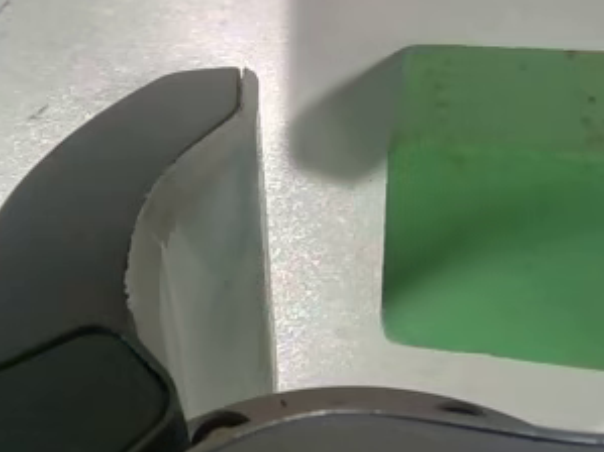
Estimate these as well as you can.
Is distance camera to the green cube at column 524, row 206 smaller than 0.07 metres?
=> no
Tell which is farther away: the spot at pixel column 564, row 136 or the spot at pixel column 584, row 27.
=> the spot at pixel column 584, row 27
How far is the spot at pixel column 19, row 370 to the spot at pixel column 600, row 206?
=> 0.080 metres
